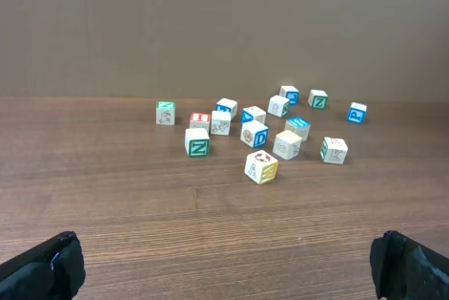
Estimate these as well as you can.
How far are the fingers' ends from the blue-marked cube seen at <254, 134>?
Answer:
It's 38.2 centimeters.
how much distance between gripper fingers and the white cube seen at <334, 148>
Answer:
Looks like 39.3 centimeters.
